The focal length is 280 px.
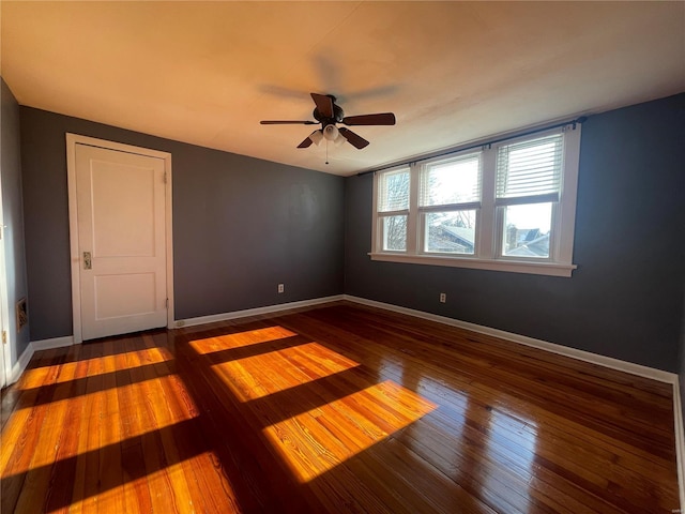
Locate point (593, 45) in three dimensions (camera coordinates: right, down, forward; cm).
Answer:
(153, -129, 171)

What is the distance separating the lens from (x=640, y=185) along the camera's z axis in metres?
2.43

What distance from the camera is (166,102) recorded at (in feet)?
8.20

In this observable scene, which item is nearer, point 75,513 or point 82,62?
point 75,513

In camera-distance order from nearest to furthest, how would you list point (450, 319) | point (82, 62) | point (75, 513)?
point (75, 513)
point (82, 62)
point (450, 319)

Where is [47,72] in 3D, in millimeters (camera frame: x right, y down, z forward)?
(-2174, -1361, 2066)

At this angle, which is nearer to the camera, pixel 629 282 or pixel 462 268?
pixel 629 282

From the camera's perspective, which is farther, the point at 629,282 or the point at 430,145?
the point at 430,145

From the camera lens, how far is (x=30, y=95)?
2.42 m

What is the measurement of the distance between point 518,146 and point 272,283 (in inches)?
147

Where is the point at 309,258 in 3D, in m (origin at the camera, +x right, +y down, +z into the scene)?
(-0.57, 0.03, 4.89)

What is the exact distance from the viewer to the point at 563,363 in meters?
2.65

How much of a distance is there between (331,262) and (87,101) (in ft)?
12.2

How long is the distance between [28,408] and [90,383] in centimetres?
35

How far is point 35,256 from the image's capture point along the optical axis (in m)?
2.72

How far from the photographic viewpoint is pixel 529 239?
10.2 ft

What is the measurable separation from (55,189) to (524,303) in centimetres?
505

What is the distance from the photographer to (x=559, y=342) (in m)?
2.89

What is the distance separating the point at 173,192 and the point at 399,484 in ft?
12.2

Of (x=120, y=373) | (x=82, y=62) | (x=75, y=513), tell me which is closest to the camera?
(x=75, y=513)

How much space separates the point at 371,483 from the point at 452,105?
9.27 ft

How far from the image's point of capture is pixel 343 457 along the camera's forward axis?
4.89 feet

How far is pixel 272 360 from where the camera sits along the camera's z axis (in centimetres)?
269
